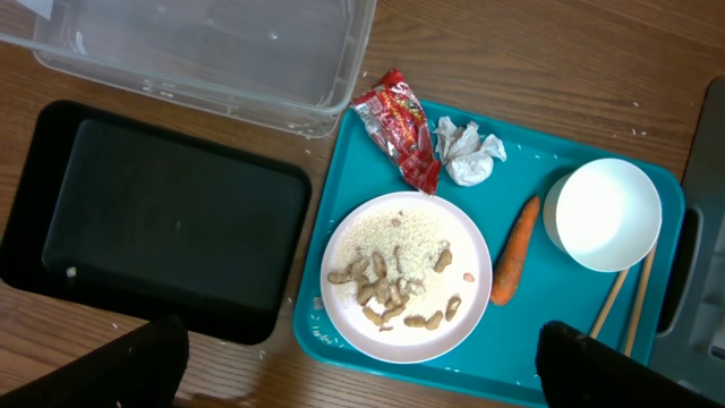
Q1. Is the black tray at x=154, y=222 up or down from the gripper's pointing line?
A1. For pointing at the black tray at x=154, y=222, the required vertical shift in the gripper frame is down.

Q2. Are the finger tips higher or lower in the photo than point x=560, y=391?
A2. The finger tips are higher in the photo.

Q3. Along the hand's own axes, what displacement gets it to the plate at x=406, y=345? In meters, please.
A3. In the end effector's own frame, reaching the plate at x=406, y=345 takes a move of 0.047 meters right, 0.246 meters down and 0.227 meters forward.

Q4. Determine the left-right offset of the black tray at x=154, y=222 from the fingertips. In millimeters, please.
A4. Centering the tool tip on the black tray at x=154, y=222 calls for a sideways translation of 225 millimeters left.

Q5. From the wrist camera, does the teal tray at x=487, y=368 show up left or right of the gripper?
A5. Relative to my fingers, the teal tray at x=487, y=368 is on my right.

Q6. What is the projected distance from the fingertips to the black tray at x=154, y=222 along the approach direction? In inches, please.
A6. The forward distance from the fingertips along the approach axis to the black tray at x=154, y=222 is 10.8 inches.

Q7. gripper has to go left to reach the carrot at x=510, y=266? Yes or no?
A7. no

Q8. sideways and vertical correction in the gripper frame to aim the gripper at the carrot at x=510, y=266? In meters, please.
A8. The sideways and vertical offset from the gripper's axis to the carrot at x=510, y=266 is 0.159 meters right and 0.163 meters down.

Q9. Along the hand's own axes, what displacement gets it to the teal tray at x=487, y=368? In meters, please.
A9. Using the gripper's own axes, the move from the fingertips to the teal tray at x=487, y=368 is 0.144 meters right, 0.285 meters down and 0.227 meters forward.

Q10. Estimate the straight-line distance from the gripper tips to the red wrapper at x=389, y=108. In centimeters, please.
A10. The distance separating the red wrapper at x=389, y=108 from the fingertips is 32.2 centimeters.

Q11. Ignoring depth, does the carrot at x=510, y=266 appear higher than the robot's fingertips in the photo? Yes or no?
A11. Yes.

